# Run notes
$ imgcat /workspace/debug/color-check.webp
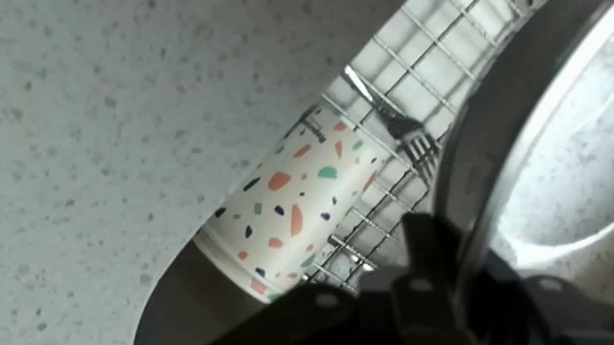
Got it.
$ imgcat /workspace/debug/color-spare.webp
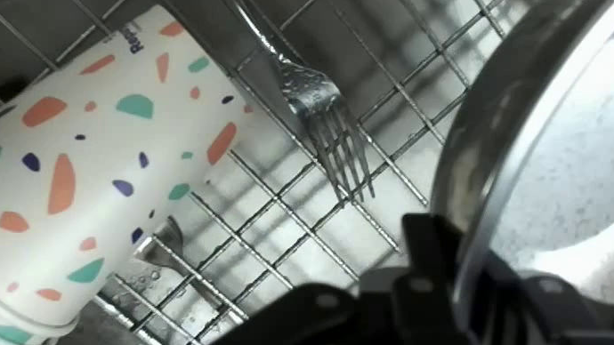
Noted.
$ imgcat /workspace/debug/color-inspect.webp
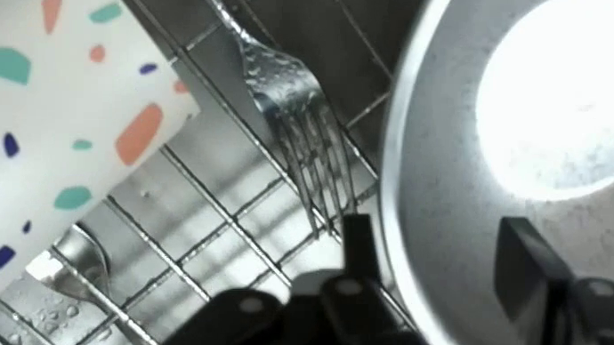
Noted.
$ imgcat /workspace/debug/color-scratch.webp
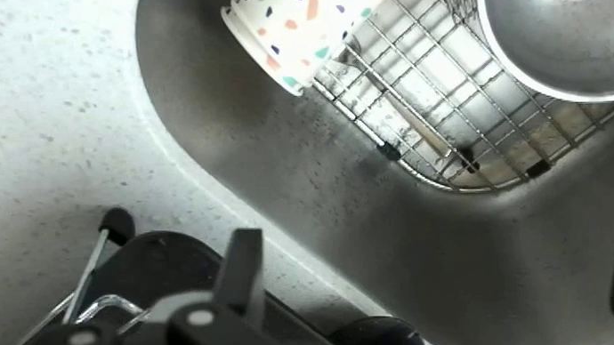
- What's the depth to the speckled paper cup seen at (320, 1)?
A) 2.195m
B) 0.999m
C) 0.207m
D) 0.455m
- D
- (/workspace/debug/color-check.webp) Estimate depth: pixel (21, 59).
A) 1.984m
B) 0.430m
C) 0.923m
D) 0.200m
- D
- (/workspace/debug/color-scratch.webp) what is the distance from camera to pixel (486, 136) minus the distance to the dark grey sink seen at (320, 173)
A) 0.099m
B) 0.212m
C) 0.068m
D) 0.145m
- A
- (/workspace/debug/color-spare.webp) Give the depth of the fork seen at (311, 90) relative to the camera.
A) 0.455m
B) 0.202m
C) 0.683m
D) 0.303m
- D
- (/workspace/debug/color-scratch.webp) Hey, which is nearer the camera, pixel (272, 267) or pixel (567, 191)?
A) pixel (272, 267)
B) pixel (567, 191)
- A
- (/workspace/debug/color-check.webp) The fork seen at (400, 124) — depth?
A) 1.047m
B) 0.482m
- B
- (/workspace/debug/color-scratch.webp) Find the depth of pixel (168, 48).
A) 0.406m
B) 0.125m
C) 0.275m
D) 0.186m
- A
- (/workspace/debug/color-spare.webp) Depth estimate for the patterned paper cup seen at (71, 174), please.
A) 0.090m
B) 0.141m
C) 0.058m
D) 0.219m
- D
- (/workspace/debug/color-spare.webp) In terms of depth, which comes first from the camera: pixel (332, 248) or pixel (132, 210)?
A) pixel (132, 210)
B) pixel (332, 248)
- A
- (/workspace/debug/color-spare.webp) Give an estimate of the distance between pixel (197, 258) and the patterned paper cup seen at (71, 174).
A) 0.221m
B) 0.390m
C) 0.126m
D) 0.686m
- C
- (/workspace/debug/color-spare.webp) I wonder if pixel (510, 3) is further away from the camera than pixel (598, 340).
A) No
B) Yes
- B
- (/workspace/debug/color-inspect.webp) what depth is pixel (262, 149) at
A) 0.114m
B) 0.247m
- B
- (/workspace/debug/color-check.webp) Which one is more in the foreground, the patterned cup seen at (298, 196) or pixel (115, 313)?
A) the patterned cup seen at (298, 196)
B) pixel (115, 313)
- B
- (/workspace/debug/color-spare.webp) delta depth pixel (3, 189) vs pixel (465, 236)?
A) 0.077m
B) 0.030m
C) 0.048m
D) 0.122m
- A
